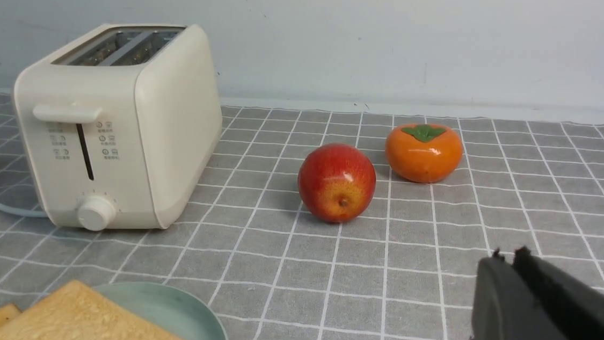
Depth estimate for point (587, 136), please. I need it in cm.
63.5

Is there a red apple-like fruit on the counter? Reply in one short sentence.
Yes, a red apple-like fruit is sitting on the counter.

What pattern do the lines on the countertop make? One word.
Grid

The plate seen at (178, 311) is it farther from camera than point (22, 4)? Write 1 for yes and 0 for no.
0

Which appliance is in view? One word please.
Toaster

